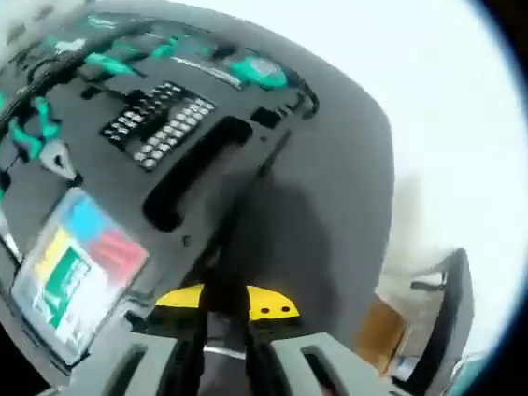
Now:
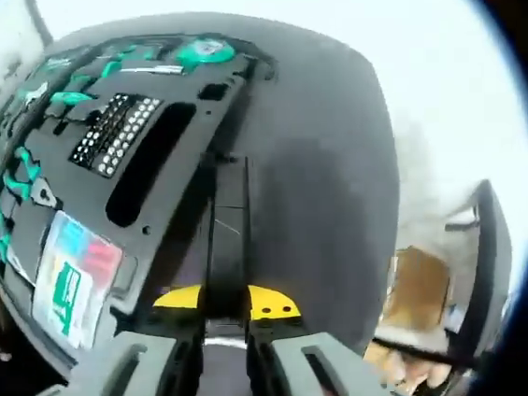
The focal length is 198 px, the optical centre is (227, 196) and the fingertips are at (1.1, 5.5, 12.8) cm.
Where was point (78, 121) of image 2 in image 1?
[115, 94]
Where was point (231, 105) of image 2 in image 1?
[282, 137]
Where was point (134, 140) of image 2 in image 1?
[183, 140]
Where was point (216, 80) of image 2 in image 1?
[267, 106]
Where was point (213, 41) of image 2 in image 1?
[268, 62]
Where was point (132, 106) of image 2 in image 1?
[180, 100]
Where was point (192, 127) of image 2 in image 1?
[247, 148]
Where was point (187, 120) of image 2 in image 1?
[240, 139]
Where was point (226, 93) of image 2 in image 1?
[279, 124]
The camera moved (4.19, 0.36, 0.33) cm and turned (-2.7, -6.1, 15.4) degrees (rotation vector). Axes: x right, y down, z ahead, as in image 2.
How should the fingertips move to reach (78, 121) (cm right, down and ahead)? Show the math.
Match in image 1: (115, 94)
Lens distortion: too large to triangulate
Depth by eye ≈ 14.8 cm
Right of the camera ≈ -15.1 cm
Down from the camera ≈ -7.6 cm
Offset = (right, down, depth) − fingertips = (-15.1, -7.6, 14.8) − (1.1, 5.5, 12.8) = (-16.2, -13.1, 2.0) cm
Is that point where the fingertips would close? no
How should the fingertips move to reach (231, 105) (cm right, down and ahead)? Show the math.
Match in image 1: (282, 137)
Lens distortion: small
Without the rotation = (282, 137) rotated by (2.7, 6.1, -15.4) degrees = (286, 109)
Shift in x = 286 − 231 = 55 px
Pixels from centre = 286 − 227 = 59 px
Depth = (focal length × move right − pixels from centre × move ahead) ÷ shift = (198 × 4.19 − 59 × 0.33) ÷ 55 = (829.62 − 19.47) ÷ 55 = 810.15 ÷ 55 = 14.7 cm
Right of the camera ≈ 0.3 cm
Down from the camera ≈ -7.4 cm
Offset = (right, down, depth) − fingertips = (0.3, -7.4, 14.7) − (1.1, 5.5, 12.8) = (-0.8, -12.9, 1.9) cm
Is that point where the fingertips would close? no
